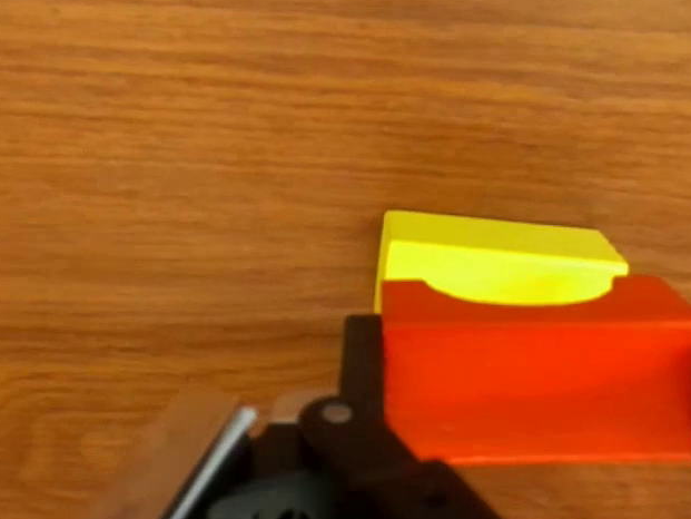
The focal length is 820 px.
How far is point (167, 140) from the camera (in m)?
0.223
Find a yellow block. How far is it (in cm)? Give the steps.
Pixel: (493, 261)
Opposite edges: (378, 261), (625, 261)
Apparent size = 625 − 378 = 247 px
True size ≈ 6.0 cm
Distance = focal length × true size ÷ apparent size = 820 × 6.0 ÷ 247 = 19.9 cm
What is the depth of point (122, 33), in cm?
21.3
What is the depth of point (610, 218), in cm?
23.5
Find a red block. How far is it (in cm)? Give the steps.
Pixel: (522, 383)
Opposite edges: (544, 307), (547, 461)
Apparent size = √((547 − 544)² + (461 − 307)²) = 154 px
True size ≈ 3.0 cm
Distance = focal length × true size ÷ apparent size = 820 × 3.0 ÷ 154 = 16.0 cm
